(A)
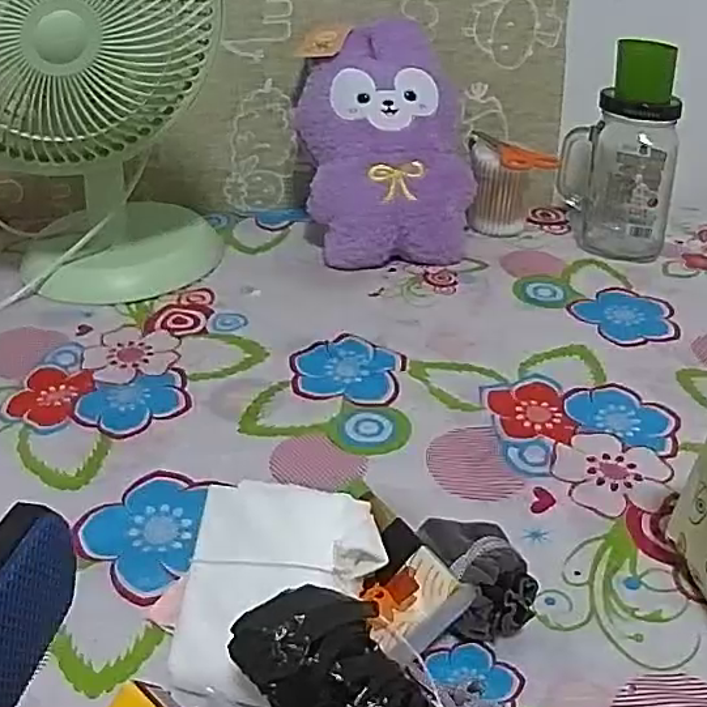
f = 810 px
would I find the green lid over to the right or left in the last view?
right
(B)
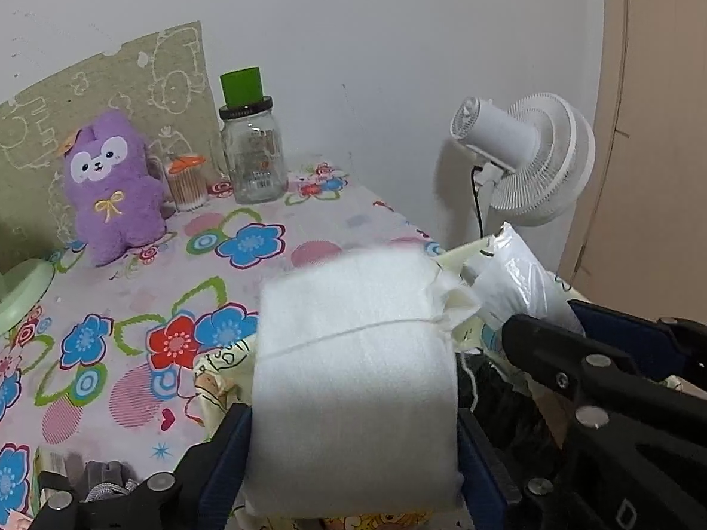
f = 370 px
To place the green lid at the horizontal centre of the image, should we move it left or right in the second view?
right
